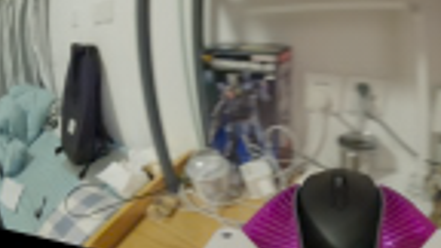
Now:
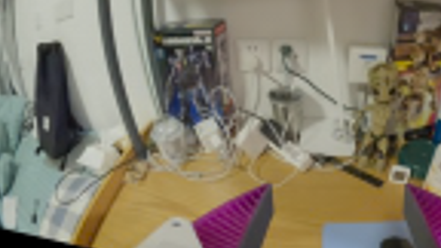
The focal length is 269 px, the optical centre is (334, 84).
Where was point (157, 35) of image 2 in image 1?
[207, 54]
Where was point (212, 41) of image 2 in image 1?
[275, 69]
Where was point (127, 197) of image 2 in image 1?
[146, 232]
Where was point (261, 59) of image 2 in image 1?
[332, 98]
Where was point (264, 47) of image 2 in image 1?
[337, 84]
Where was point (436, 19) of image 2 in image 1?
out of view
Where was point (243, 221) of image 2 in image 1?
on the gripper
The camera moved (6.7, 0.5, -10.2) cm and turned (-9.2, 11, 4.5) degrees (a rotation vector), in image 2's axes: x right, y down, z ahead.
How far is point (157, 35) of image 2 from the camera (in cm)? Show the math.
In image 1: (207, 54)
Lens distortion: too large to triangulate
Depth ≈ 55.5 cm
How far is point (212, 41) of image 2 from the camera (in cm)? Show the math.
In image 1: (275, 69)
Lens distortion: too large to triangulate
Depth ≈ 57.5 cm
